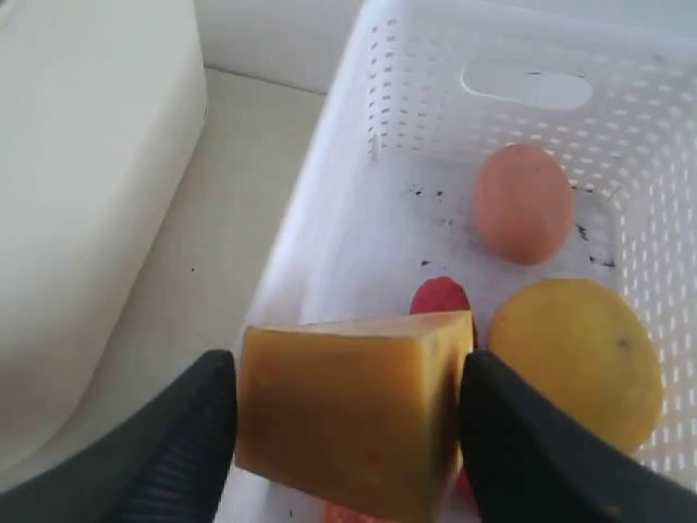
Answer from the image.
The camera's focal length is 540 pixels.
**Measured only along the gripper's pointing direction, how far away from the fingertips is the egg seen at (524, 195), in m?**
~0.117 m

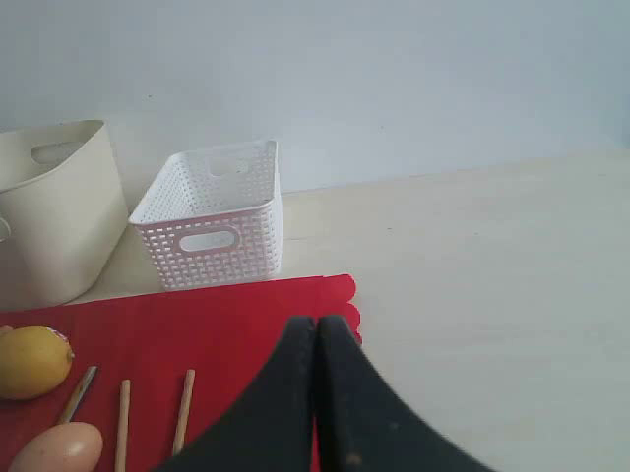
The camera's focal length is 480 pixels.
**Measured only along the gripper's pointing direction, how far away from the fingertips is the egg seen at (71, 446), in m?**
~0.141 m

